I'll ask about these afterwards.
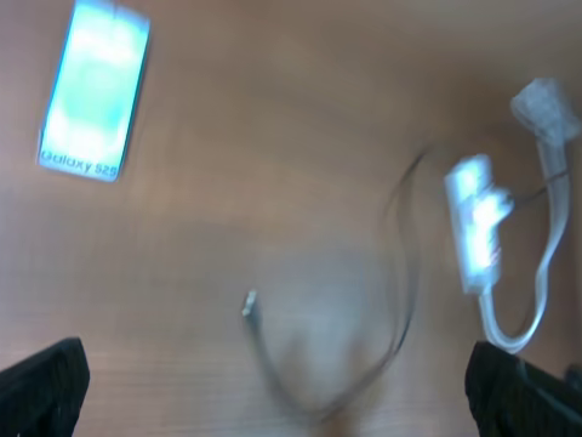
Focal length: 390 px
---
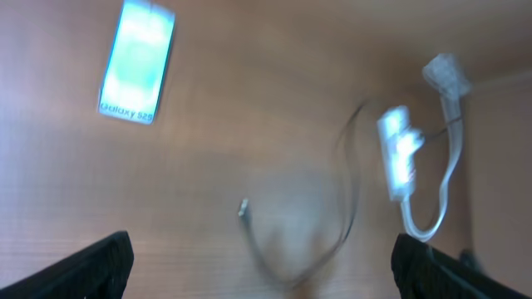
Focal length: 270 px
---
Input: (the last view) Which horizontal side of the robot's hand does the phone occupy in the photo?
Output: left
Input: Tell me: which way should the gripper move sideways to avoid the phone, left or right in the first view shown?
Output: right
